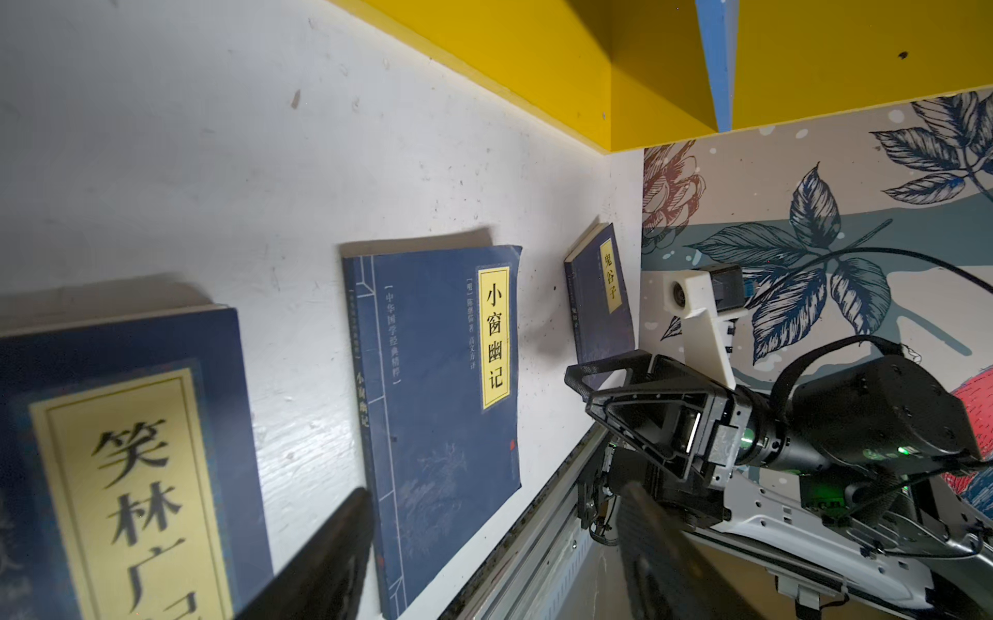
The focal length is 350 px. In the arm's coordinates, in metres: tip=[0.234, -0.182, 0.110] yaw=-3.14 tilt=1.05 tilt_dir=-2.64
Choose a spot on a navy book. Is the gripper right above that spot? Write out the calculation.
Navy book: pixel (595, 276)
Where the gripper would land: (293, 426)
Offset right in the image ≈ 0.357 m
Offset up in the image ≈ 0.069 m
Image right, in the arm's axes = (cos(yaw), sin(yaw)) = (cos(-3.14), sin(-3.14)) = (-1.000, -0.002)
Image up, in the arm's axes = (-sin(yaw), cos(yaw)) = (0.002, -1.000)
Move = offset right · image right + offset up · image up = 0.357 · (-1.000, -0.002) + 0.069 · (0.002, -1.000) = (-0.357, -0.070) m
Target = tip + move = (0.234, -0.182) + (-0.357, -0.070) = (-0.123, -0.252) m
Length of the move = √((-0.357)² + (-0.070)²) = 0.364 m
Lined up (within 0.02 m)? 0.364 ≥ 0.02, so no
